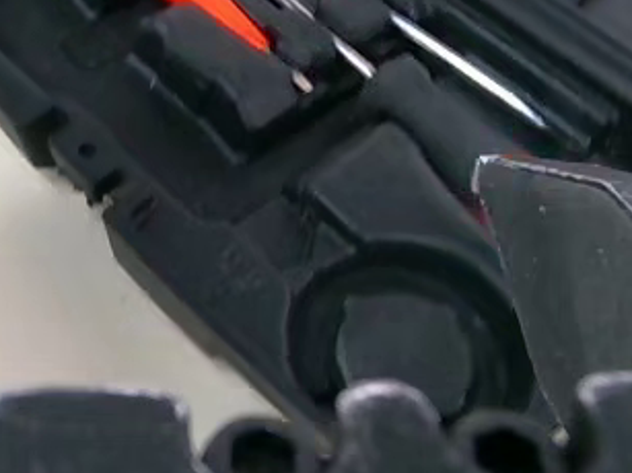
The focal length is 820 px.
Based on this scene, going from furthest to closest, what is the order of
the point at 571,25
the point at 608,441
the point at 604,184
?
1. the point at 571,25
2. the point at 604,184
3. the point at 608,441

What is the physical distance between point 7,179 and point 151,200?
0.055m

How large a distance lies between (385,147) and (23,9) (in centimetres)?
12.9

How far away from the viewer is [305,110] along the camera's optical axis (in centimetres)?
24.3

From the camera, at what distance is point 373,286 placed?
213 mm

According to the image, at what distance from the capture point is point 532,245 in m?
0.096

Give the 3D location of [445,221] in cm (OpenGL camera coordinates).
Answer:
(3.3, 0.4, -22.1)

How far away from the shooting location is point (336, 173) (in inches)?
8.79

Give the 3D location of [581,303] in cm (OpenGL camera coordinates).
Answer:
(2.6, -0.6, -8.6)

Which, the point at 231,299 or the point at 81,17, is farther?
the point at 81,17

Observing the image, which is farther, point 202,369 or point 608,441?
point 202,369

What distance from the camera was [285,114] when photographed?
9.35 inches

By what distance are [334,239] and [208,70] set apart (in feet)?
0.208

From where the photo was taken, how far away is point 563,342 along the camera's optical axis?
90 mm

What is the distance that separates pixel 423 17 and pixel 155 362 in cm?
13.8

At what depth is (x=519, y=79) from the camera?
0.258 meters

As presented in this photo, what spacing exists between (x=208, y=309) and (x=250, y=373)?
0.69 inches

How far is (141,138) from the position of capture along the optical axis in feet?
0.778

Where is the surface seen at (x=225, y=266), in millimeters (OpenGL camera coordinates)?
(-22, -7, -202)

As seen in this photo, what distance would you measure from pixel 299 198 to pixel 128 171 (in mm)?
47

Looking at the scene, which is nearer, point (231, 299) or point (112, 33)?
point (231, 299)

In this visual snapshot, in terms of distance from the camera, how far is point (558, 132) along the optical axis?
0.824ft

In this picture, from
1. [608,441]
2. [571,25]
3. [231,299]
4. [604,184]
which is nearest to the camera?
[608,441]
